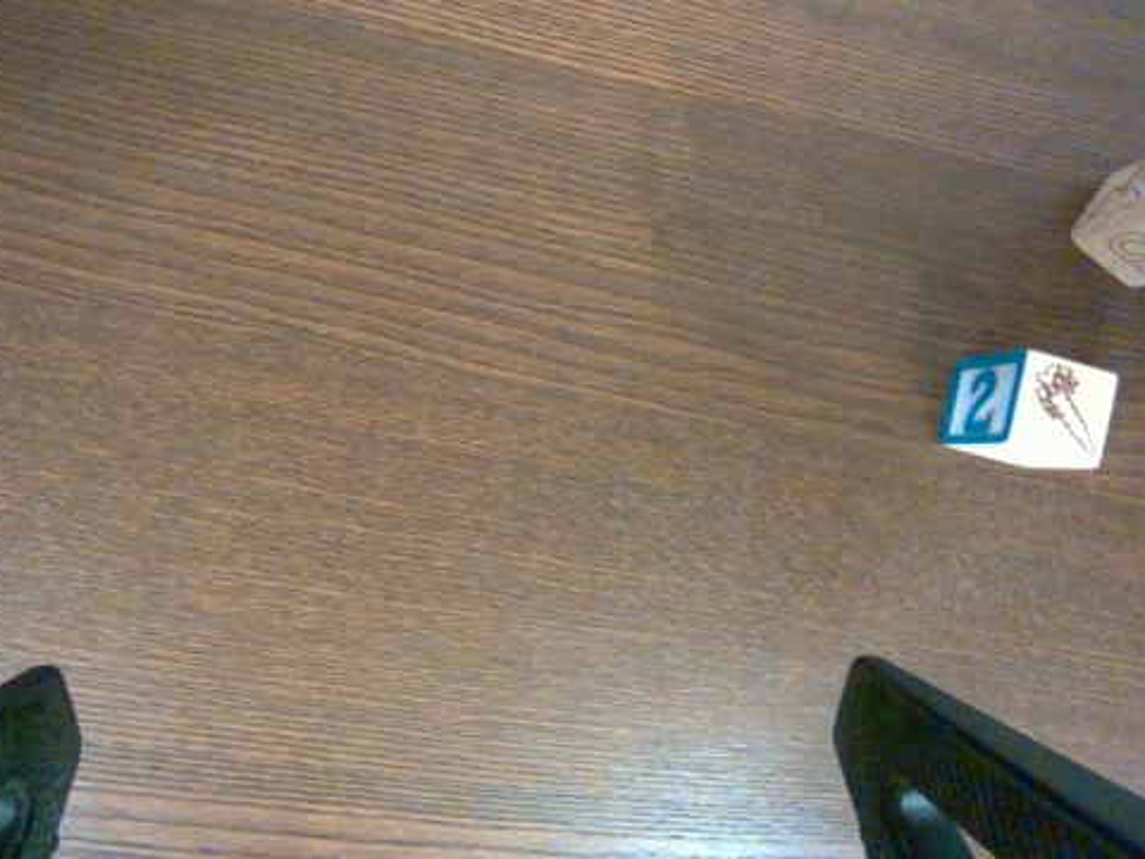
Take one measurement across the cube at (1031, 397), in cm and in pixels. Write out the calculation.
Real span ≈ 3.4 cm
Opposite edges: (1016, 463), (1042, 354)
Apparent span = sqrt((1042 - 1016)^2 + (463 - 354)^2) = 112 px
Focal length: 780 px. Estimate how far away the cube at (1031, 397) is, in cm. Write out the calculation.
Distance = focal length * real span / apparent span = 780 * 3.4 / 112 = 23.7 cm
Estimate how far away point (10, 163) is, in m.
0.233
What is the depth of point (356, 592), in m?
0.239
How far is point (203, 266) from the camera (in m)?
0.238
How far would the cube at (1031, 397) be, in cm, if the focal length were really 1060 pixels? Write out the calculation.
Distance = focal length * real span / apparent span = 1060 * 3.4 / 112 = 32.2 cm
